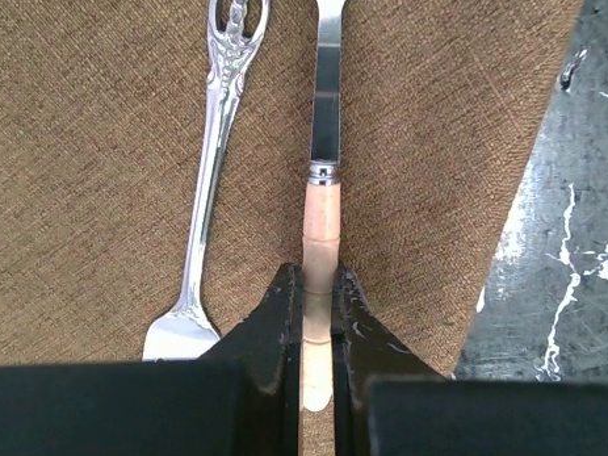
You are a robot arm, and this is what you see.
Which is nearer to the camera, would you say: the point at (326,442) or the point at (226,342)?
The point at (226,342) is closest.
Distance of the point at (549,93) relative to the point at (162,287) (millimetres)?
The distance is about 127 mm.
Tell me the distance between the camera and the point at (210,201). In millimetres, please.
Roughly 150 mm from the viewpoint.
